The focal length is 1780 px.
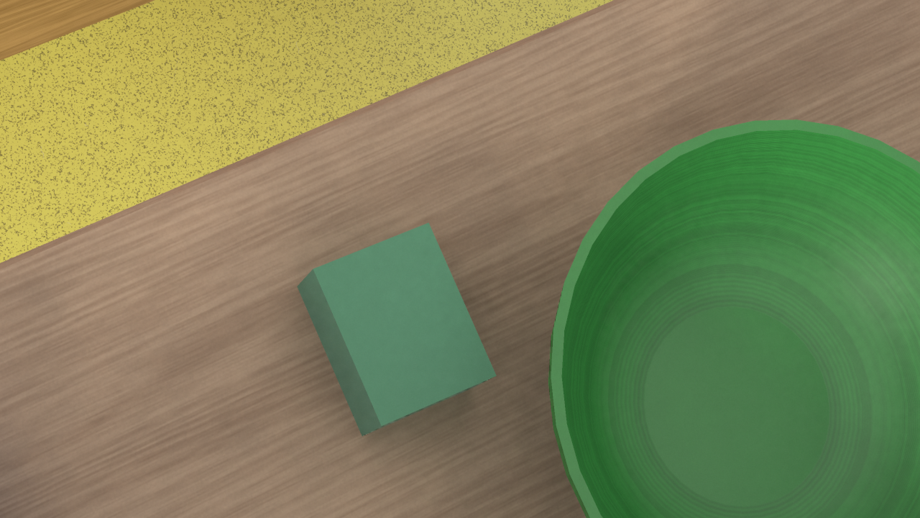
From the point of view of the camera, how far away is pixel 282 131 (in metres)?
1.44

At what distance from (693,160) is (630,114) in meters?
0.05

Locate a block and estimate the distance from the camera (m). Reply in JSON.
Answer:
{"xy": [394, 328], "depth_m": 0.483}

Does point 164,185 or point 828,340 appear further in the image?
point 164,185

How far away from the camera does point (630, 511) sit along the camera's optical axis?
50.1 centimetres

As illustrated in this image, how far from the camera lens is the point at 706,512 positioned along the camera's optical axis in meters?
0.52

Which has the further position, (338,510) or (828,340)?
(828,340)

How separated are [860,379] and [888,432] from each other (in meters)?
0.02

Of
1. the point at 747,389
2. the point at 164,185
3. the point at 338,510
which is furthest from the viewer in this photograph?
the point at 164,185

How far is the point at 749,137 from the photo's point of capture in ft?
1.62

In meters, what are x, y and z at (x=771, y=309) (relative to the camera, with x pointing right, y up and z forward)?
(0.094, -0.015, 0.537)

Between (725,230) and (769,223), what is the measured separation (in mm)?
14

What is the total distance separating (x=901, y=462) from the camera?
527mm

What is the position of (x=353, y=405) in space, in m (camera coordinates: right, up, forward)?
(-0.030, -0.041, 0.495)

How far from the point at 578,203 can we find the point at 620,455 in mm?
77

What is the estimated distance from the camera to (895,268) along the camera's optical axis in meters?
0.53

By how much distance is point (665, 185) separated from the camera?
49.9 centimetres

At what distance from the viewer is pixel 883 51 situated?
1.871 feet
